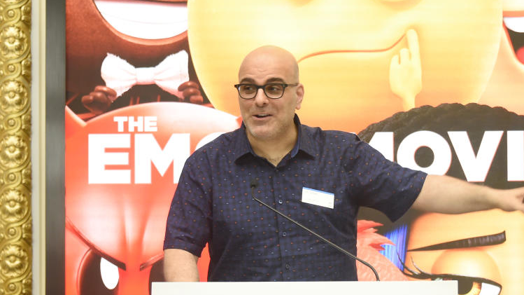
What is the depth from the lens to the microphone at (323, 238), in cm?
371.5
